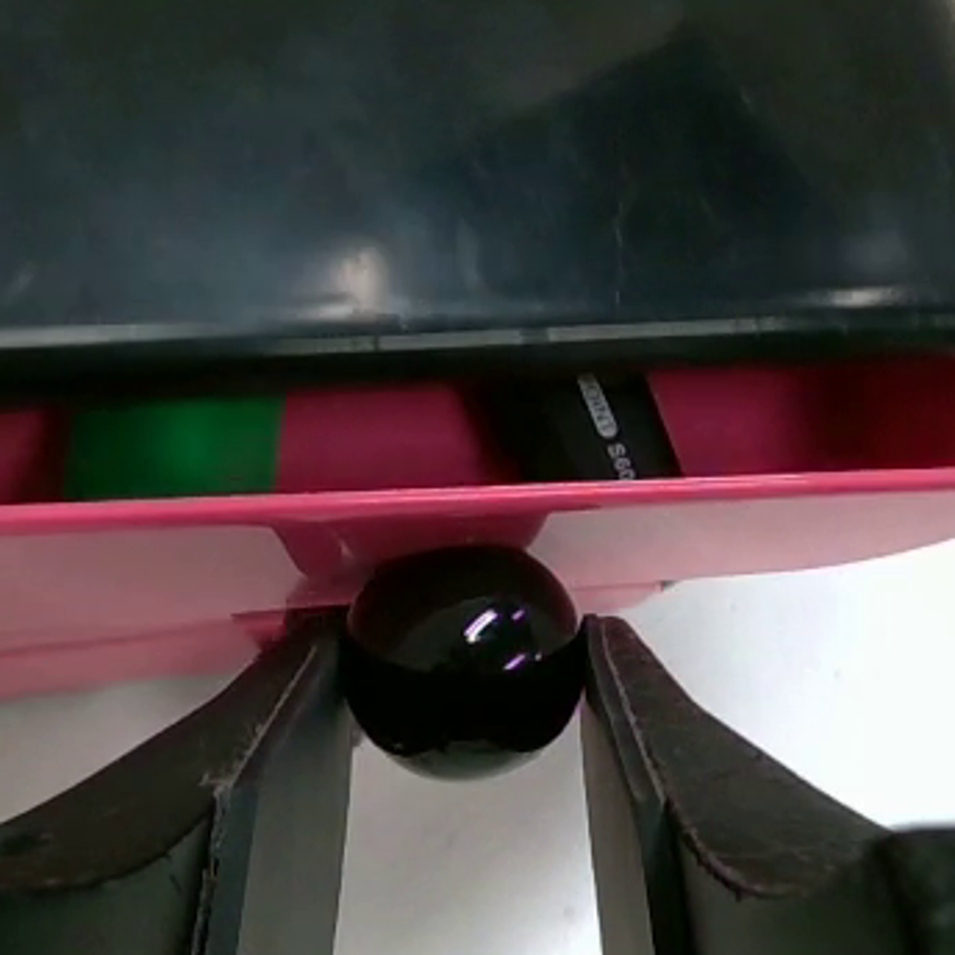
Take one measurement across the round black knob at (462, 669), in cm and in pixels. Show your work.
Physical span ≈ 2.8 cm
Endpoints: (462, 548), (462, 775)
Span in pixels = 775 - 548 = 227 px
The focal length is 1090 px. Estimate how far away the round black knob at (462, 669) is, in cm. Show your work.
Depth = focal length · physical span / span in pixels = 1090 · 2.8 / 227 = 13.4 cm
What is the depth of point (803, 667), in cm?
32.9
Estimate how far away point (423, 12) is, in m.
0.130
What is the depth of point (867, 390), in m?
0.160
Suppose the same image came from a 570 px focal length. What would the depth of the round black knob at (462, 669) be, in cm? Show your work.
Depth = focal length · physical span / span in pixels = 570 · 2.8 / 227 = 7.0 cm
